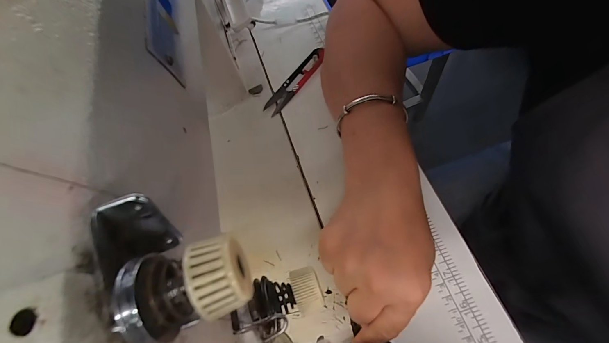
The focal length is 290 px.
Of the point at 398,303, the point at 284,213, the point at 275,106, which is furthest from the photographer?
the point at 275,106

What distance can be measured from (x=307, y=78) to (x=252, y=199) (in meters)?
0.16

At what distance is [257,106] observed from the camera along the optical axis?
34.1 centimetres

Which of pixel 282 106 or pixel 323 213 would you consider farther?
pixel 282 106

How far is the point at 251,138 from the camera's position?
0.33 metres

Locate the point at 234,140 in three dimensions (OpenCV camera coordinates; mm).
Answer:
(-79, -35, 324)

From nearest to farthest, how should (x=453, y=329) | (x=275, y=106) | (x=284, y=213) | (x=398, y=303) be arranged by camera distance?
(x=398, y=303)
(x=453, y=329)
(x=284, y=213)
(x=275, y=106)

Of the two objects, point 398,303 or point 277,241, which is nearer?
point 398,303

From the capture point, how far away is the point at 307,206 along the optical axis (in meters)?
0.28

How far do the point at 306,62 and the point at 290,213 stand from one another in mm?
190

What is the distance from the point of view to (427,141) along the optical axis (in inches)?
21.75

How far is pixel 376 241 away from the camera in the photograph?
19.2 centimetres

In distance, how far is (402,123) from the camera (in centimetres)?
23.8

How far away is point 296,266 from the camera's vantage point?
0.26 m

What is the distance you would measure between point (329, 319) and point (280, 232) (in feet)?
0.29

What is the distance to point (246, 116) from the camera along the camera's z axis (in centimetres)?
33.6

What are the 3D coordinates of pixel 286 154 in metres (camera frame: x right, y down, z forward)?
(-0.019, -0.018, 0.312)

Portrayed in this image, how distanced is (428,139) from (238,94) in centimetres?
37.8

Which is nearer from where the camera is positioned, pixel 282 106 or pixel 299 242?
pixel 299 242

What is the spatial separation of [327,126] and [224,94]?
0.398ft

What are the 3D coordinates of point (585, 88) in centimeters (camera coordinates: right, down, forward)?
(19.9, -5.9, 20.4)

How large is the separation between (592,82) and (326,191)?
0.21m

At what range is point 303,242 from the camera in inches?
10.65
